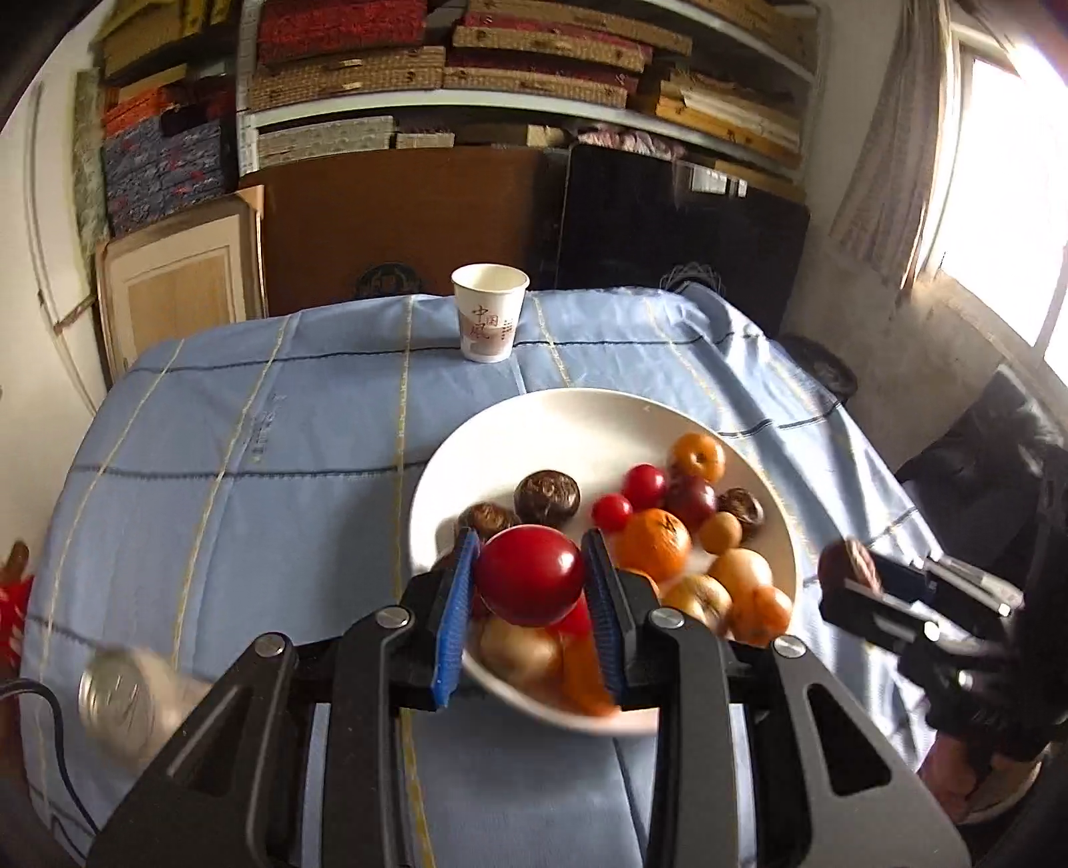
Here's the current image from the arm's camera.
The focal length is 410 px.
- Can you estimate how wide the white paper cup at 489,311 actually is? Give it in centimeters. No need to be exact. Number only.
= 6
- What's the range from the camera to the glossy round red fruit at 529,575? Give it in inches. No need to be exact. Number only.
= 4
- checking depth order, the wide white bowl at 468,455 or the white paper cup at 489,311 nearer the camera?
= wide white bowl
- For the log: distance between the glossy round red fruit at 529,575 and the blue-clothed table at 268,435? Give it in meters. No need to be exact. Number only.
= 0.30
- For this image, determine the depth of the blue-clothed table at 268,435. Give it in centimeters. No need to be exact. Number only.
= 30
